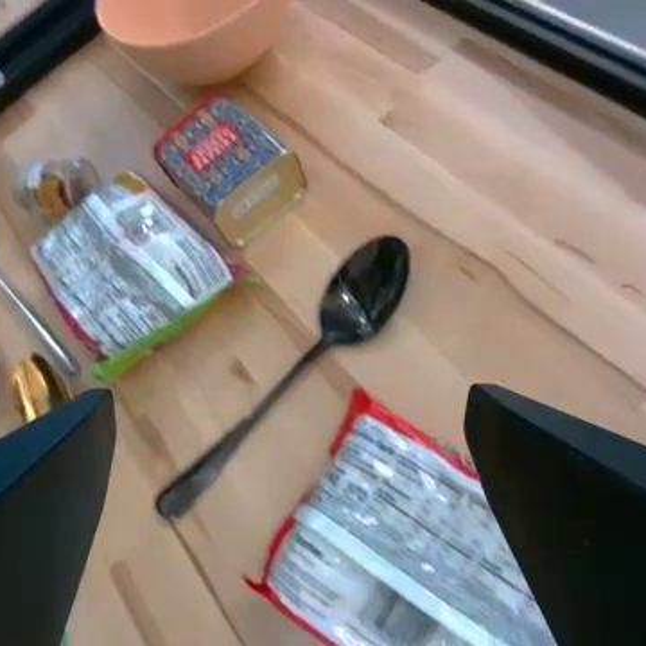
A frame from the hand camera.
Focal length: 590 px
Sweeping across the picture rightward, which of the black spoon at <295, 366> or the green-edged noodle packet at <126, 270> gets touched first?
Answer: The green-edged noodle packet
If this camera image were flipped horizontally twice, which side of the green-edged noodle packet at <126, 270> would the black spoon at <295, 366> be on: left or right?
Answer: Right
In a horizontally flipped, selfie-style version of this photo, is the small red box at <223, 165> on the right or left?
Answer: Right
